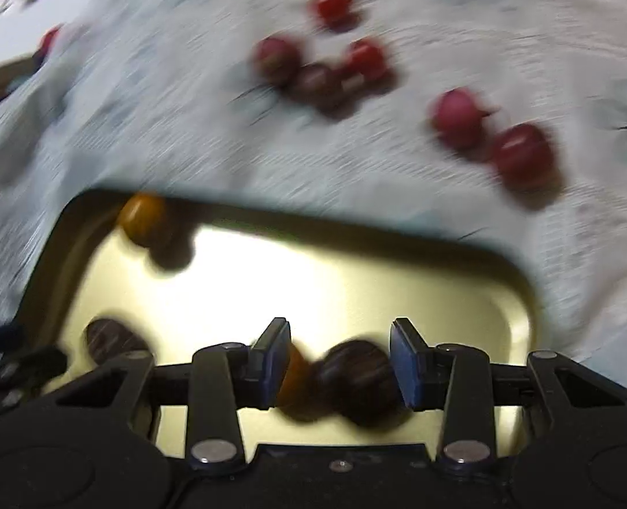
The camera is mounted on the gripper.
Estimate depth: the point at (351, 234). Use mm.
The camera is 235 mm from the point at (351, 234).
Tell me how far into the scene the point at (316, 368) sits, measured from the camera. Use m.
0.212 m, roughly.
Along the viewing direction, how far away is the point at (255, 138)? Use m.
Somewhere near 0.288 m.
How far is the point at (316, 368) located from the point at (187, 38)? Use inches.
I'd say 11.6 in.
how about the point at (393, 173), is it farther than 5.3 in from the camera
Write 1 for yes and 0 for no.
1
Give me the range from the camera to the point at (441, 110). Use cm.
I'd estimate 23.2 cm.
